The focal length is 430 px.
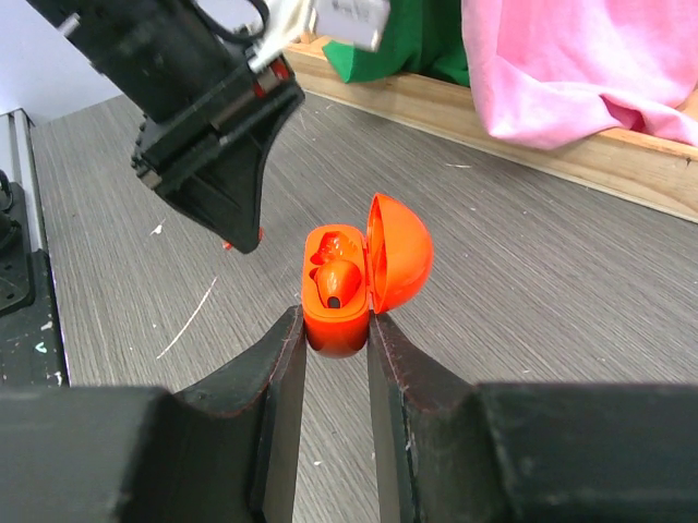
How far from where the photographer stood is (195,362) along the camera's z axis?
30.5 cm

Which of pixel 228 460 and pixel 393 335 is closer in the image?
pixel 228 460

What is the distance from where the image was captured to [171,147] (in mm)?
219

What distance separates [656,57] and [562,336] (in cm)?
28.4

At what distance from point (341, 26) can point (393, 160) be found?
0.726 feet

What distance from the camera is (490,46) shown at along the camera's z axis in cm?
28.9

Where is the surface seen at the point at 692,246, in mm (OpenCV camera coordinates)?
(259, -15, 315)

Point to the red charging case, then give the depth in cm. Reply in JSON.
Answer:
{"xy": [336, 327], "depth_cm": 12.2}

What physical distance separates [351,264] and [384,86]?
1.219ft

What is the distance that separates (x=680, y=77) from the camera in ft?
1.27

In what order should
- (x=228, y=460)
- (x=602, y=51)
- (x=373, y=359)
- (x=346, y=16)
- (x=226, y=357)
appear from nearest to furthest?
(x=228, y=460) → (x=373, y=359) → (x=346, y=16) → (x=226, y=357) → (x=602, y=51)

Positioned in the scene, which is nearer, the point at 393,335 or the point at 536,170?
the point at 393,335

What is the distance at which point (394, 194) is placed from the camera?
1.294 ft

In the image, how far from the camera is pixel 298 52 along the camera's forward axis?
502mm

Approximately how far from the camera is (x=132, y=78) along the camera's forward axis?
0.20m

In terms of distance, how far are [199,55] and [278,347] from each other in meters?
0.17

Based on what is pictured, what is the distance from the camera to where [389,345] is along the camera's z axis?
0.342 feet

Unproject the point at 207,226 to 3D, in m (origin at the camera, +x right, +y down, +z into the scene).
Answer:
(-0.085, -0.025, 0.269)
